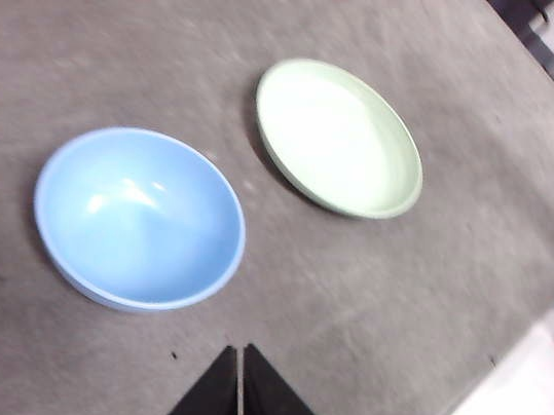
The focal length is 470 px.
**Question:** Swinging the camera to the left, is the blue bowl at column 142, row 218 lost from view later or earlier than the middle of the current shot?
1) earlier
2) later
**Answer:** 2

**Question:** Which side edge of the image, right or left, would the blue bowl at column 142, row 218 reach if pushed sideways along the longest route out?
1) left
2) right
**Answer:** 2

